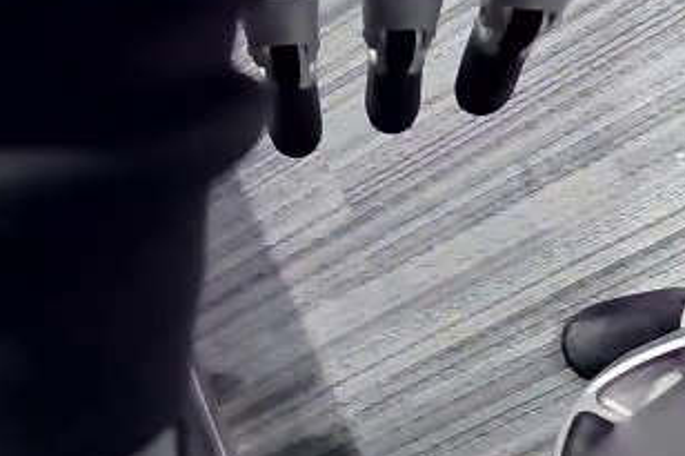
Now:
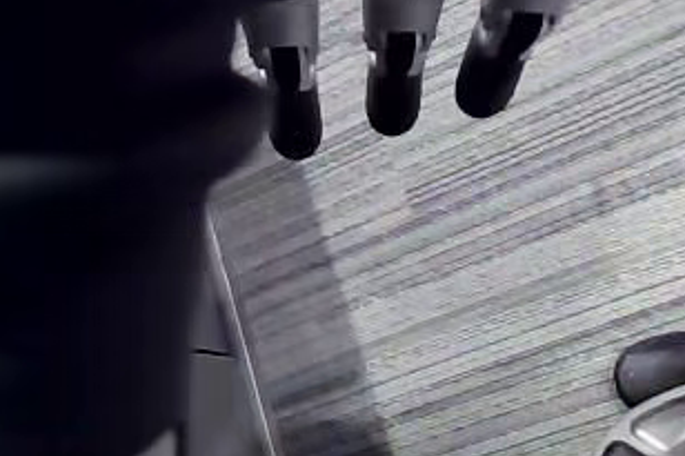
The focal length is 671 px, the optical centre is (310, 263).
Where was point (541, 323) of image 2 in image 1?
[486, 305]
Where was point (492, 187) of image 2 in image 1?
[426, 179]
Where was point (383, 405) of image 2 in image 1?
[344, 404]
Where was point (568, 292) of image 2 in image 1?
[508, 272]
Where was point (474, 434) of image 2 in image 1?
[435, 421]
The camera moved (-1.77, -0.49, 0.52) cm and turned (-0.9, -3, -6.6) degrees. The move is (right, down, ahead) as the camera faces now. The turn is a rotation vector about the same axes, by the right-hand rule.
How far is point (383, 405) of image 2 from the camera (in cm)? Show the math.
In image 1: (344, 404)
Lens distortion: small
Corrected for the turn = (344, 404) rotated by (0.9, 3, 6.6) degrees = (363, 399)
Parallax in x = 363 - 383 = -20 px
Pixels from centre = 363 - 310 = 53 px
Depth = (focal length · move right - pixels from centre · move ahead) / parallax = (671 · (-1.77) - 53 · 0.52) / (-20) = (-1187.67 - 27.56) / (-20) = -1215.23 / (-20) = 60.8 cm
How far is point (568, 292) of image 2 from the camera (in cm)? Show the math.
In image 1: (508, 272)
Lens distortion: small
Corrected for the turn = (508, 272) rotated by (0.9, 3, 6.6) degrees = (545, 287)
Parallax in x = 545 - 568 = -23 px
Pixels from centre = 545 - 310 = 235 px
Depth = (focal length · move right - pixels from centre · move ahead) / parallax = (671 · (-1.77) - 235 · 0.52) / (-23) = (-1187.67 - 122.2) / (-23) = -1309.87 / (-23) = 57.0 cm
